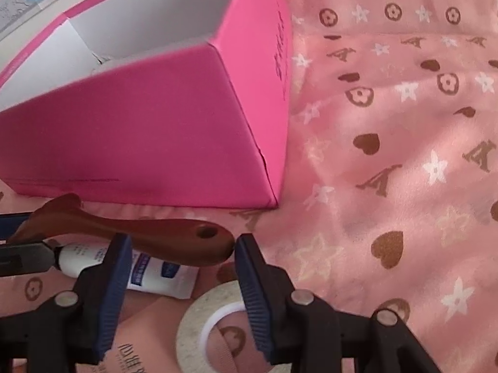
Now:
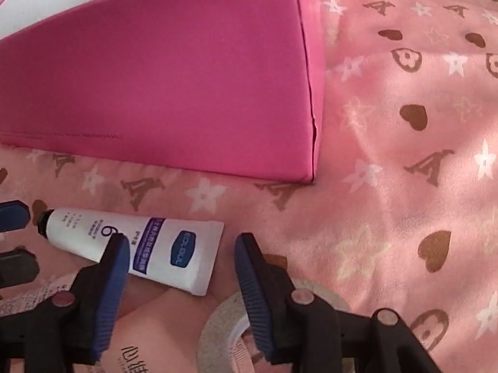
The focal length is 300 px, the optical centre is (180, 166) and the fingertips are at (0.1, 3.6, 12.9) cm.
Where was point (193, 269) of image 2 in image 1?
[179, 279]
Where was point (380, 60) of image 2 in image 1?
[336, 101]
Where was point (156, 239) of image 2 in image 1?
[150, 259]
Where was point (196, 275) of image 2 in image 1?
[182, 283]
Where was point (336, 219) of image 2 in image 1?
[294, 232]
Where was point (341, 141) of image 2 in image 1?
[301, 172]
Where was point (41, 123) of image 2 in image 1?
[53, 172]
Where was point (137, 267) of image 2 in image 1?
[134, 280]
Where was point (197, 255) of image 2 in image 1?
[183, 267]
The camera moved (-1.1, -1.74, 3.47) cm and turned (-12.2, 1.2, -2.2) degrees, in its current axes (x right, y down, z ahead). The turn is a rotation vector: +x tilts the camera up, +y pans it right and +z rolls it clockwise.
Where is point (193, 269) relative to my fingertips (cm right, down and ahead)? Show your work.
Match in image 1: (179, 279)
Lens distortion: small
Without the rotation = (179, 279) rotated by (12.2, -1.2, 2.2) degrees = (170, 210)
Shift in y = 210 - 269 = -59 px
Pixels from centre = 210 - 166 = 44 px
Depth = (focal length · move down - pixels from centre · move ahead) / shift = (300 · (-1.74) - 44 · 3.47) / (-59) = (-522 - 152.68) / (-59) = -674.68 / (-59) = 11.4 cm
Right of the camera ≈ 0.5 cm
Down from the camera ≈ 4.1 cm
From the fingertips = (right, down, depth) - fingertips = (0.5, 4.1, 11.4) - (0.1, 3.6, 12.9) = (0.4, 0.5, -1.5) cm
Between the fingers? yes
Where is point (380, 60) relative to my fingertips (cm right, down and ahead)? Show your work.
Match in image 1: (336, 101)
Lens distortion: too large to triangulate
Depth ≈ 13.9 cm
Right of the camera ≈ 11.8 cm
Down from the camera ≈ -6.2 cm
From the fingertips = (right, down, depth) - fingertips = (11.8, -6.2, 13.9) - (0.1, 3.6, 12.9) = (11.7, -9.8, 1.0) cm
Between the fingers? no
